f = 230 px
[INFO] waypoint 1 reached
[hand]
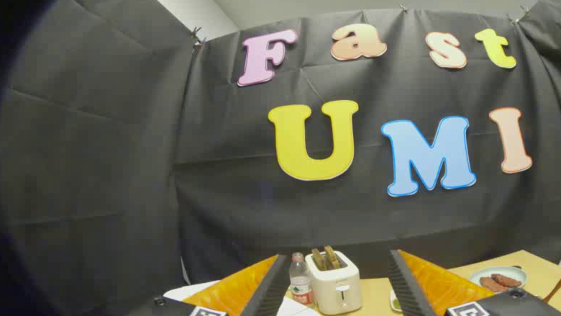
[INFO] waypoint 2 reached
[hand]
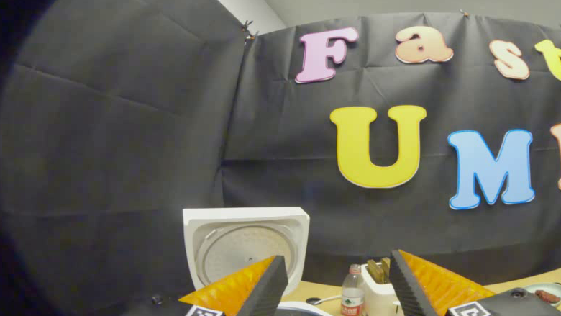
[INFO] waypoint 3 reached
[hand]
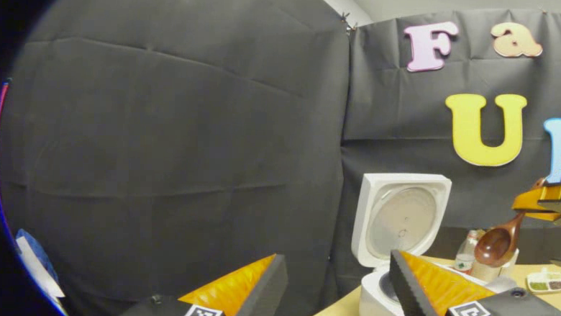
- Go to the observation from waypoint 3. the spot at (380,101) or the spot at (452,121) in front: The spot at (452,121).
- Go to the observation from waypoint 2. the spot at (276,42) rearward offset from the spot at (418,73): 43.2cm.
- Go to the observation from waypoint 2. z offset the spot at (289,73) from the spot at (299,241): 57.8cm.
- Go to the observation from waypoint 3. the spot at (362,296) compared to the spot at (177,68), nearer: The spot at (362,296).
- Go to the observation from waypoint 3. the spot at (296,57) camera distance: 92.9cm.
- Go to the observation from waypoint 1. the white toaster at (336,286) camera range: 53.1cm.
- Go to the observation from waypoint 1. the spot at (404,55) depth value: 81.3cm.
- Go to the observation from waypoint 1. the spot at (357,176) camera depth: 81.1cm.
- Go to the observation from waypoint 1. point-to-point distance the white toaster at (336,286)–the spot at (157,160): 95.1cm.
